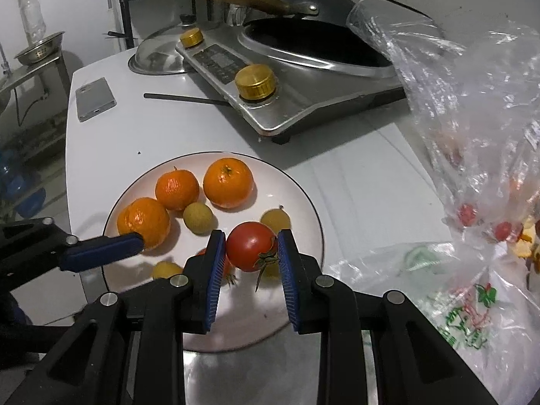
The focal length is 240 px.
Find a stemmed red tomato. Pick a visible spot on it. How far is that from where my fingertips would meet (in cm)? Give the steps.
Where the fingertips would meet: at (252, 239), depth: about 12.9 cm
Stemmed red tomato: at (252, 245), depth: about 11.3 cm
Ahead = object depth - fingertip depth = 11.3 - 12.9 = -1.6 cm
Right of the fingertips: about 0.0 cm
Down from the fingertips: about -0.1 cm
Distance = sqrt(ahead^2 + right^2 + down^2) = sqrt((-1.6)^2 + 0.0^2 + (-0.1)^2) = 1.6 cm
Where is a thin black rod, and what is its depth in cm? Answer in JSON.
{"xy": [185, 99], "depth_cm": 35.9}
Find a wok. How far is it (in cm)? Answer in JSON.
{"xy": [312, 26], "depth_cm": 33.0}
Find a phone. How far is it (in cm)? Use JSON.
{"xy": [95, 98], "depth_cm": 36.9}
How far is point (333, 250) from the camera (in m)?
0.20
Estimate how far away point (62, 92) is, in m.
1.11
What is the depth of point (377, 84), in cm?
25.7
